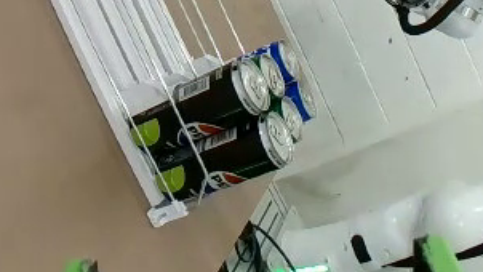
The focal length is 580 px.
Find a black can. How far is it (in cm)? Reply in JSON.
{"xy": [253, 149], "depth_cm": 52.9}
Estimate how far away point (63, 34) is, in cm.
53.8
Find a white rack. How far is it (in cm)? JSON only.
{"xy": [133, 53], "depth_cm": 62.9}
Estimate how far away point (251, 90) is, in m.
0.531
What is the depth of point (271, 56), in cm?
62.6
